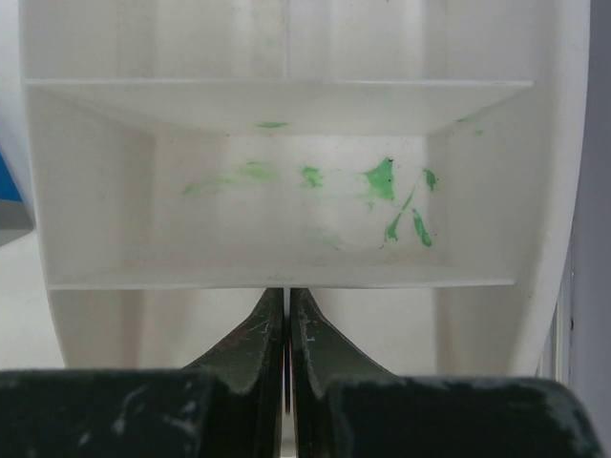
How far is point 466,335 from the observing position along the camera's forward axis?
14.1 cm

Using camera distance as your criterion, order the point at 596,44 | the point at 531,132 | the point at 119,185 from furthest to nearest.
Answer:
the point at 596,44
the point at 119,185
the point at 531,132

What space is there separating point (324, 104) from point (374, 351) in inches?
3.66

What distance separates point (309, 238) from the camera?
0.151 meters

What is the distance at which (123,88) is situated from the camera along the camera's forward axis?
108 mm

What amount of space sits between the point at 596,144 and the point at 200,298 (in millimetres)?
385

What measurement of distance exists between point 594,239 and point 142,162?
0.392 metres

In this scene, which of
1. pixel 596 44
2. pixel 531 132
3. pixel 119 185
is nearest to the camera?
pixel 531 132

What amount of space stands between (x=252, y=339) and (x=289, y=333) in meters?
0.012

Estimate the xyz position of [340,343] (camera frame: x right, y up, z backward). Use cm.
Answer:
(0.7, -2.4, -8.8)

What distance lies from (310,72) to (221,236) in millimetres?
67

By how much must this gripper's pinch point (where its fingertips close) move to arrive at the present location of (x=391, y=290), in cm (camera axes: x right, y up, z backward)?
(3.9, -0.2, -0.8)

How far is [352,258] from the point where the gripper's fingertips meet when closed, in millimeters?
26

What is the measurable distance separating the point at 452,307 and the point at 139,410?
5.48 inches

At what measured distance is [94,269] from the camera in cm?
12.5

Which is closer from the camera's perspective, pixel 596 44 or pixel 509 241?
pixel 509 241

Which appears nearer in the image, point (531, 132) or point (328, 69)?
point (531, 132)

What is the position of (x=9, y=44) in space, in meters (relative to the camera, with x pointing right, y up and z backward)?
(-0.105, 0.065, -0.143)

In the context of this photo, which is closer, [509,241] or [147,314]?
[509,241]

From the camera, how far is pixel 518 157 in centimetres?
11.5

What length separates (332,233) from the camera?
0.496 feet

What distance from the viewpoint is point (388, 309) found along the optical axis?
0.157 metres

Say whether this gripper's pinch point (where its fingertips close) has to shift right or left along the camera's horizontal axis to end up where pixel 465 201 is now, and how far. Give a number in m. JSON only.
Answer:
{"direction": "right", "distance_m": 0.060}

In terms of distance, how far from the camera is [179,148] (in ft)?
0.490

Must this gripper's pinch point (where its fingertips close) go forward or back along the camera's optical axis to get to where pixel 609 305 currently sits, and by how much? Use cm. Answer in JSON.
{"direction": "forward", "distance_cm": 20.7}

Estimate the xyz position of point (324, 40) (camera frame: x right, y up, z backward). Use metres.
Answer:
(0.007, 0.067, -0.148)

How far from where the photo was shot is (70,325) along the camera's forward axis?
0.118m
